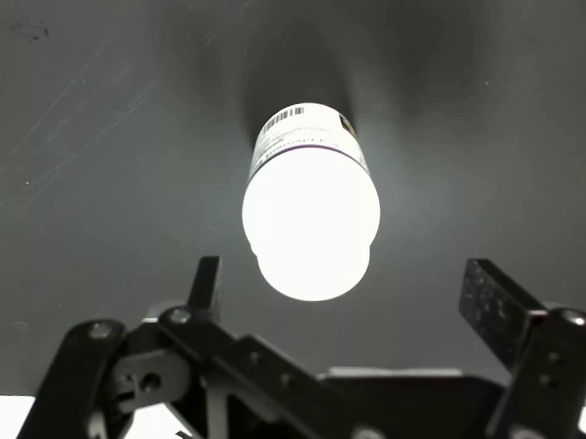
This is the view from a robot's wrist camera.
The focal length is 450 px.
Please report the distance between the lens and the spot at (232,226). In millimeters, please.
Roughly 268 millimetres from the viewpoint.
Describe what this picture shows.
A white bottle with a printed label and barcode lies on a scuffed dark grey surface, with the black fingers of a gripper in the foreground.
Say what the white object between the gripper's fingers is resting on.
A dark grey surface
